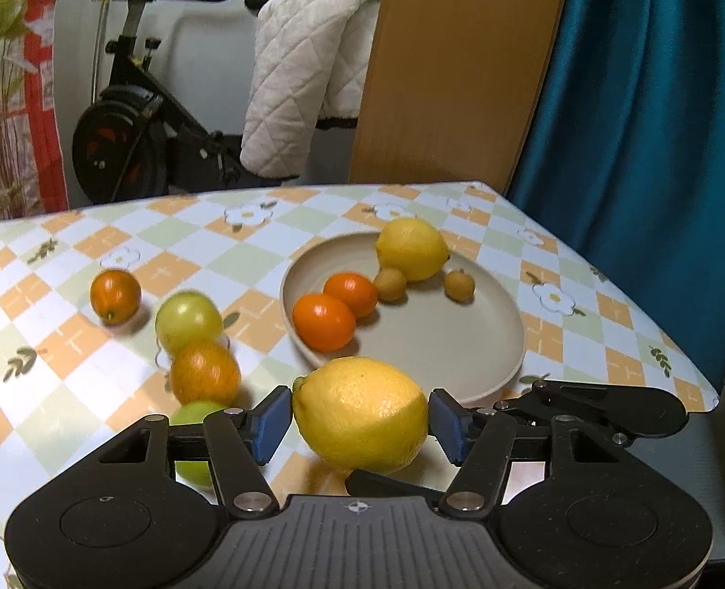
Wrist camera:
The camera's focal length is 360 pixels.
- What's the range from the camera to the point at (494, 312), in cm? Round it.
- Roughly 31 cm
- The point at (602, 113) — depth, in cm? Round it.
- Roughly 47 cm
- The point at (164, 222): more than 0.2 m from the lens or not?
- Yes
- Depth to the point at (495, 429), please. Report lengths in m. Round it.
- Roughly 0.09 m
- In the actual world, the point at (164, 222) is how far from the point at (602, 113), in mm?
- Roughly 692 mm
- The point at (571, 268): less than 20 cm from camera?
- No
